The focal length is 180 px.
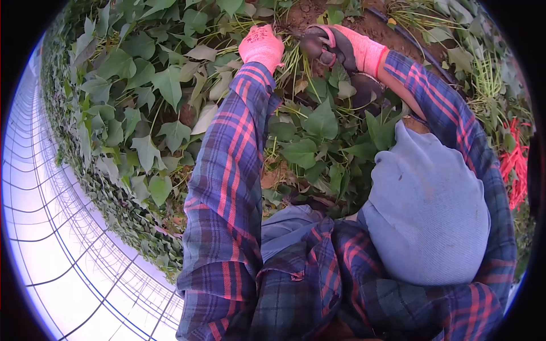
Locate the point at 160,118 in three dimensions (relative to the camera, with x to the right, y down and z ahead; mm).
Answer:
(-400, -208, 504)

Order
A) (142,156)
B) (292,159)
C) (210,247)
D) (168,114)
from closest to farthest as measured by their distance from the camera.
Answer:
(210,247) < (292,159) < (142,156) < (168,114)

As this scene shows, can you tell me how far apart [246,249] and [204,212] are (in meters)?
0.063

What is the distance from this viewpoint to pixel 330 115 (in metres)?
0.271

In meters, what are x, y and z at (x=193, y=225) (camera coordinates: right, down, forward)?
(-0.087, 0.054, 0.174)

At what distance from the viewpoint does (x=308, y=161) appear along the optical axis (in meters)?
0.295

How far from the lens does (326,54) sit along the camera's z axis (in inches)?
9.57

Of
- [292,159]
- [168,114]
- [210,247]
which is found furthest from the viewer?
[168,114]

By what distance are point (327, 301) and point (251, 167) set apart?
0.600 feet

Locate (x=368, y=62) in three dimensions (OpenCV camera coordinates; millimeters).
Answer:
(159, -192, 216)

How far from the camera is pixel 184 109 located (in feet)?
1.959

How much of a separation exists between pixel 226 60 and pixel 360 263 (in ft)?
1.440

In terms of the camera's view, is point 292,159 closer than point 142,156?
Yes

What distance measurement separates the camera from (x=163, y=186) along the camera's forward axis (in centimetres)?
40.3

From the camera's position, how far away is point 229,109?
22.6 centimetres

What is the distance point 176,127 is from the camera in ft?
1.287

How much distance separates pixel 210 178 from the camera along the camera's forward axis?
0.191m

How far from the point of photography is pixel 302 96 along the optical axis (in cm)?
44.0

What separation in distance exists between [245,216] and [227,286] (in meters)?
0.083

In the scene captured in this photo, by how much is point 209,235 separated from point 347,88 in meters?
0.334

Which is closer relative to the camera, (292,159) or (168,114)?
(292,159)

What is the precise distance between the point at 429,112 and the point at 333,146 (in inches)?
8.68
